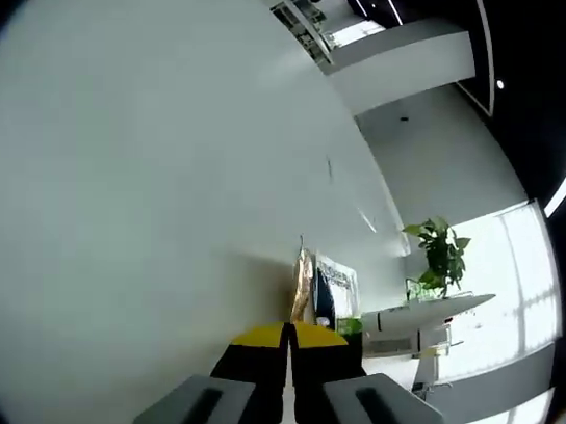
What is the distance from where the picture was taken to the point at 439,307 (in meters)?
0.180

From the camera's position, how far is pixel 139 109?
0.300ft

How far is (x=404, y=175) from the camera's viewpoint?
7.766 feet

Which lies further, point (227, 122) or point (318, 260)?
point (318, 260)

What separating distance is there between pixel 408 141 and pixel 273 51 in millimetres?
2759

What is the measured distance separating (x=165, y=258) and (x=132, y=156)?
0.051 m

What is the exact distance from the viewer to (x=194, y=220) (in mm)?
107

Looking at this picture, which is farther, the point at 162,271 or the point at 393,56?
the point at 393,56

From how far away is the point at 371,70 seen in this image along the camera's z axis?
1838 millimetres

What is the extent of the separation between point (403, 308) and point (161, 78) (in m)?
0.315

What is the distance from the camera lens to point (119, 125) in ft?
0.262

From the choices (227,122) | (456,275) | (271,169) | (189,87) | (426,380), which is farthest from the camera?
(426,380)

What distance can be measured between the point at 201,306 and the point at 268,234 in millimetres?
74

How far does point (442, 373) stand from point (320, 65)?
3607 millimetres

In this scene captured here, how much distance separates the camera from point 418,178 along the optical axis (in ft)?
7.363

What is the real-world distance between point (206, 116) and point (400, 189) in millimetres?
2663

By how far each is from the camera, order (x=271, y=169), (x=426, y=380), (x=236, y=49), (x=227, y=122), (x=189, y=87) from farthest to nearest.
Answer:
(x=426, y=380) > (x=236, y=49) > (x=271, y=169) > (x=227, y=122) > (x=189, y=87)

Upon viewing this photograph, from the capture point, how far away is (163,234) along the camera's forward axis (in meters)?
0.090

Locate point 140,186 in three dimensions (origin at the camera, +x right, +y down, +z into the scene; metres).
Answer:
(-0.065, -0.012, 0.086)

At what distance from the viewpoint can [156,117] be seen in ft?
0.329

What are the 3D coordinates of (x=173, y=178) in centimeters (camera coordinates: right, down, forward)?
(-5.6, -1.8, 10.3)

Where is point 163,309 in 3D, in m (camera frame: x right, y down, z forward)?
(-0.051, 0.041, 0.078)
